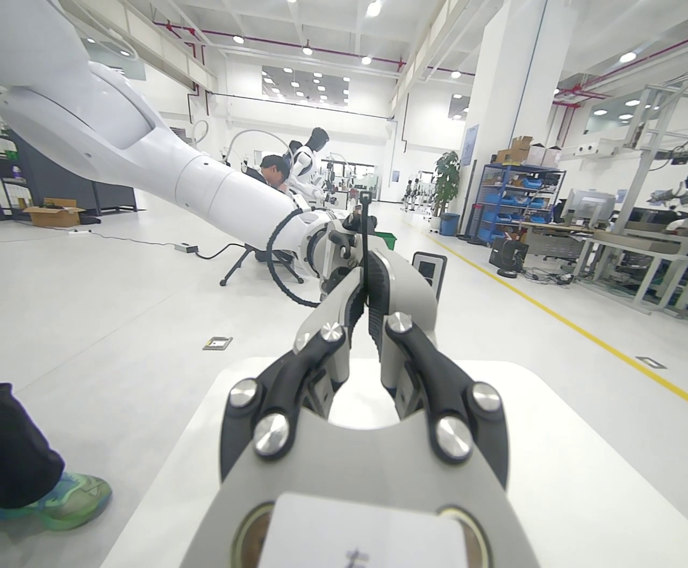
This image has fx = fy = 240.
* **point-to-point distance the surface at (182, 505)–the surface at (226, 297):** 2.0 metres
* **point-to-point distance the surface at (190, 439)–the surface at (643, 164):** 4.8 metres
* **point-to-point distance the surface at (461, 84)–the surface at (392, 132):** 2.1 metres
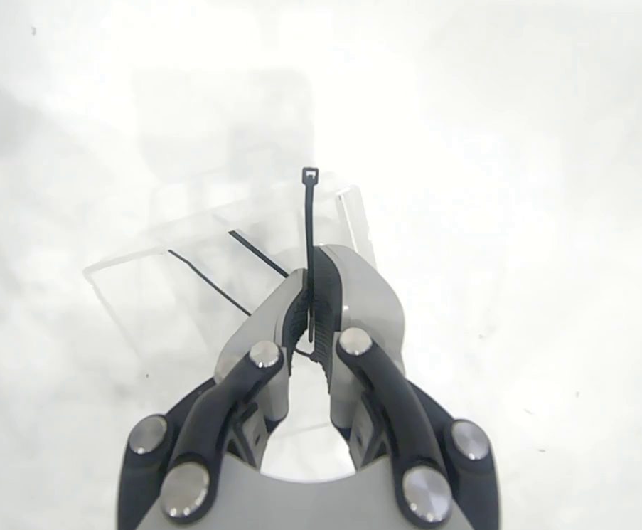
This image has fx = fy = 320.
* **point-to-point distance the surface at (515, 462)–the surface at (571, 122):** 0.2 metres
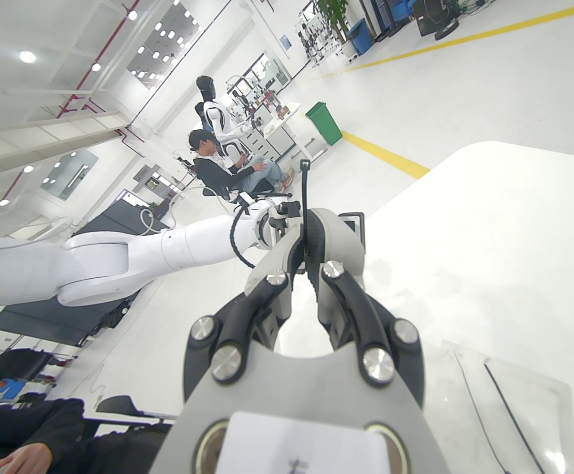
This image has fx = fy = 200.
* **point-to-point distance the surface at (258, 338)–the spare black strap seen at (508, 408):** 0.3 metres
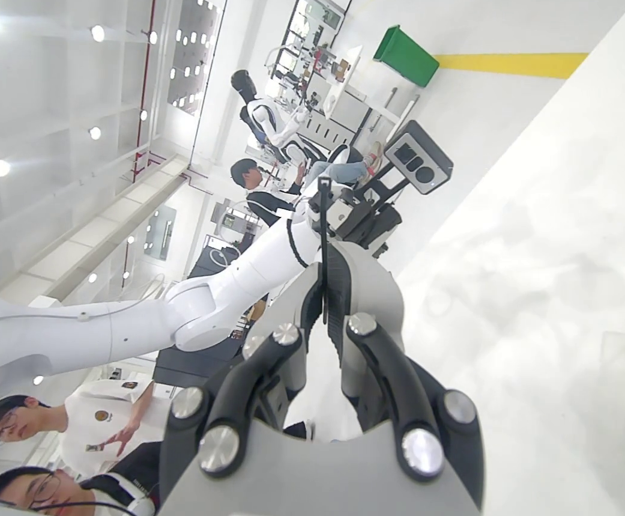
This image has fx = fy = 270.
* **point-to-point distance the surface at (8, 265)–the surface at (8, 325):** 5.5 metres
